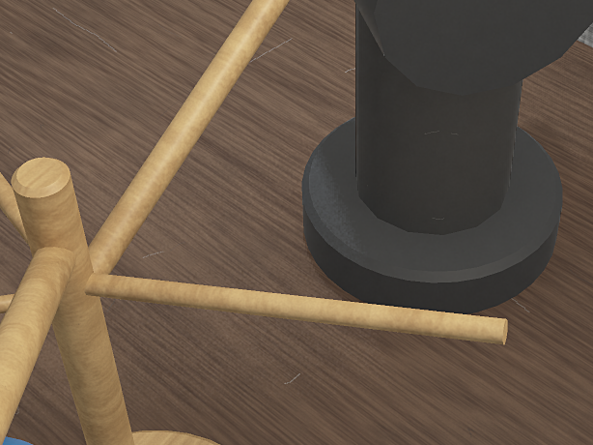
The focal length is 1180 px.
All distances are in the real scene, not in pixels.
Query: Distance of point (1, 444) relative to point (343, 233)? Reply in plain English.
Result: The straight-line distance between point (343, 233) and point (1, 444) is 34.9 centimetres.
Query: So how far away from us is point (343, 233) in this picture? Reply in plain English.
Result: The distance between the lens and point (343, 233) is 61.2 centimetres.
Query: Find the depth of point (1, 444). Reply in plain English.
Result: Seen from the camera, point (1, 444) lies at a depth of 27.9 centimetres.
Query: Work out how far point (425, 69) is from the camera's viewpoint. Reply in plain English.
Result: Looking through the camera, point (425, 69) is about 50.3 centimetres away.
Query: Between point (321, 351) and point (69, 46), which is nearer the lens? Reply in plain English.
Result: Comparing point (69, 46) with point (321, 351), the nearer to the camera is point (321, 351).
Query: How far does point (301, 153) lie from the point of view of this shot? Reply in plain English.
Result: The z-distance from the camera to point (301, 153) is 70.8 centimetres.
